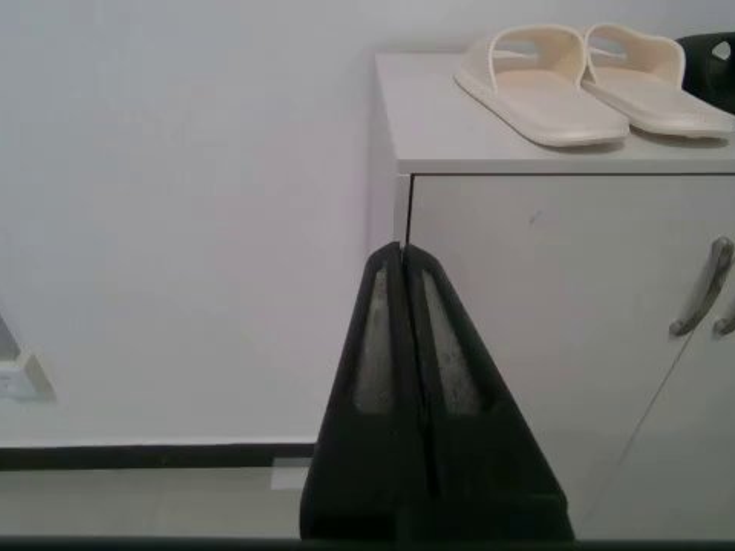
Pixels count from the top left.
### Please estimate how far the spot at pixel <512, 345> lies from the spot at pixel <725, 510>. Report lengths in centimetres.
Roughly 40.1 centimetres

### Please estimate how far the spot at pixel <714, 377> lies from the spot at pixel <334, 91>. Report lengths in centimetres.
Roughly 41.9 centimetres

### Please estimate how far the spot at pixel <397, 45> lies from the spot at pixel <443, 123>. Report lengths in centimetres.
Roughly 20.7 centimetres

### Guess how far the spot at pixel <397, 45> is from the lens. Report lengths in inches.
Roughly 18.7 inches

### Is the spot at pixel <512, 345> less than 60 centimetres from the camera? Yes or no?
Yes

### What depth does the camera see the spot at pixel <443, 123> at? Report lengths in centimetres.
Roughly 31.0 centimetres

